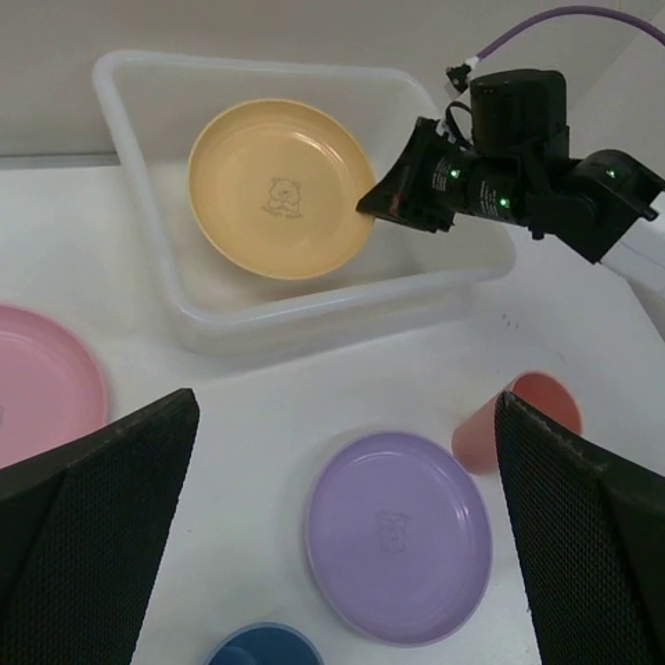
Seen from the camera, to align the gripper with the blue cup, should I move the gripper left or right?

left

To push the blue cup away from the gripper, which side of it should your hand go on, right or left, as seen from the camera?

right

